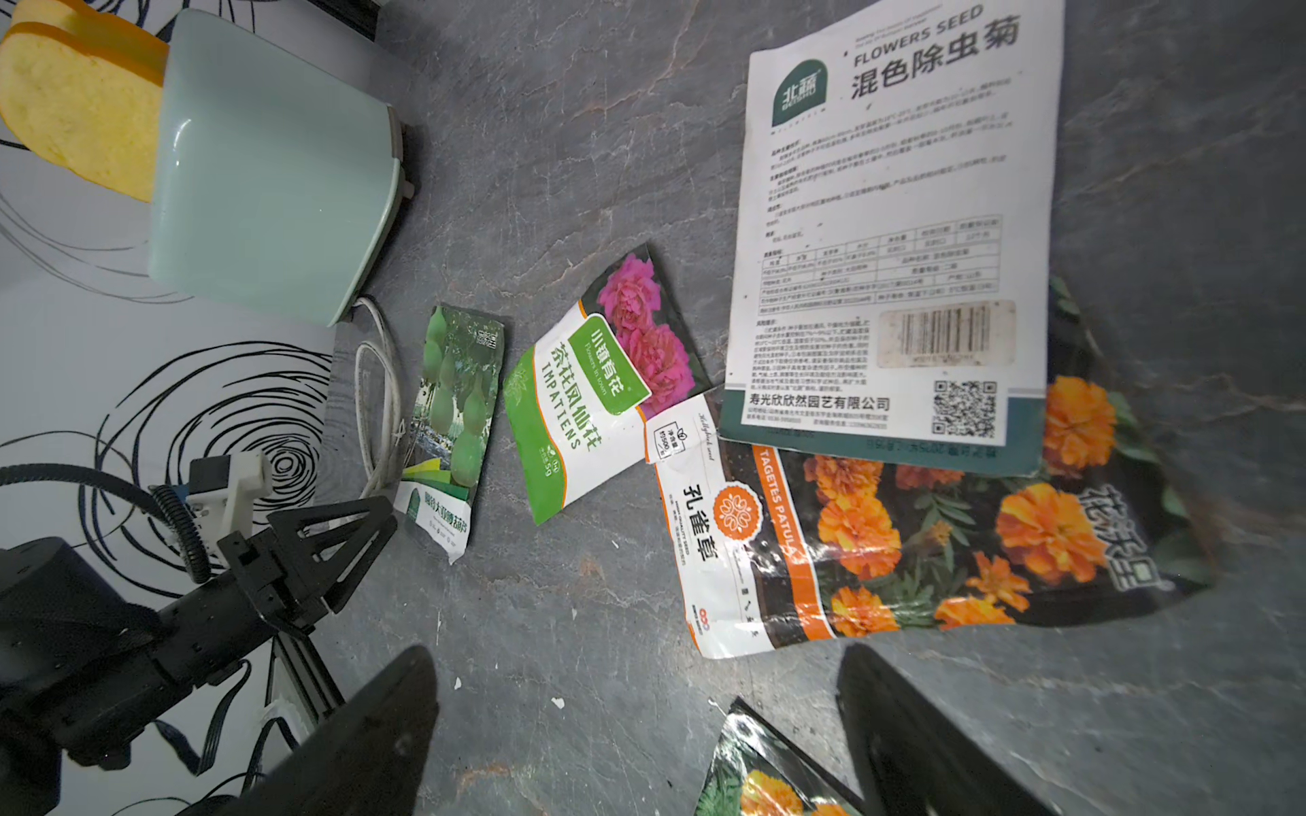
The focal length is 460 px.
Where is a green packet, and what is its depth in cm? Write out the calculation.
Position in the image: (446, 437)
Opposite edges: (428, 533), (471, 313)
Apparent span = √((471 - 428)² + (533 - 313)²) = 224 px
True span ≈ 17.3 cm
Depth = focal length · true span / apparent span = 460 · 17.3 / 224 = 35.5 cm
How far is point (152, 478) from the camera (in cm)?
51.7
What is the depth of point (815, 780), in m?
0.18
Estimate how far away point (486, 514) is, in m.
0.34
